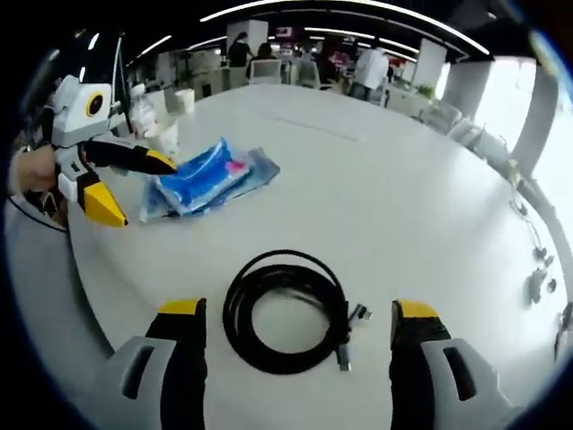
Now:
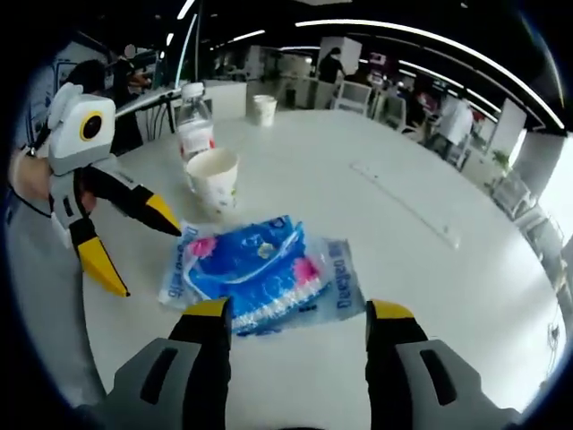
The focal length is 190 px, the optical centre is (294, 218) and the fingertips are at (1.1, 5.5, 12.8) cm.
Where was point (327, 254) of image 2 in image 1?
[247, 156]
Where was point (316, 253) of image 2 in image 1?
[241, 159]
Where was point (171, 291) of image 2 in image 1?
[148, 209]
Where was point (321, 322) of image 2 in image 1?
[252, 189]
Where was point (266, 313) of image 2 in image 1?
[212, 195]
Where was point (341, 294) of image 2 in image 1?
[262, 171]
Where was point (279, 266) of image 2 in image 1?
[216, 167]
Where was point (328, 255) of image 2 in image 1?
[248, 156]
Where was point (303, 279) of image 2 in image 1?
[234, 171]
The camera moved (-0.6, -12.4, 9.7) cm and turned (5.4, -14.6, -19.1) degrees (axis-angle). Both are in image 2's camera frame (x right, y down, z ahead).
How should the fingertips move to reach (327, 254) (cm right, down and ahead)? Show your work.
Match in image 1: (247, 156)
Lens distortion: too large to triangulate
Estimated depth ≈ 22.1 cm
Right of the camera = (x − centre x) × depth ÷ focal length = (327 − 294) × 22.1 ÷ 190 = 3.8 cm
Down from the camera = (y − centre y) × depth ÷ focal length = (254 − 218) × 22.1 ÷ 190 = 4.2 cm
From the fingertips = (right, down, depth) − fingertips = (3.8, 4.2, 22.1) − (1.1, 5.5, 12.8) = (2.7, -1.3, 9.3) cm
Between the fingers? no
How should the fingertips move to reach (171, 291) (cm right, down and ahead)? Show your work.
Match in image 1: (148, 209)
Lens distortion: too large to triangulate
Estimated depth ≈ 15.8 cm
Right of the camera ≈ -13.0 cm
Down from the camera ≈ 7.7 cm
From the fingertips = (right, down, depth) − fingertips = (-13.0, 7.7, 15.8) − (1.1, 5.5, 12.8) = (-14.1, 2.2, 3.0) cm
Between the fingers? no
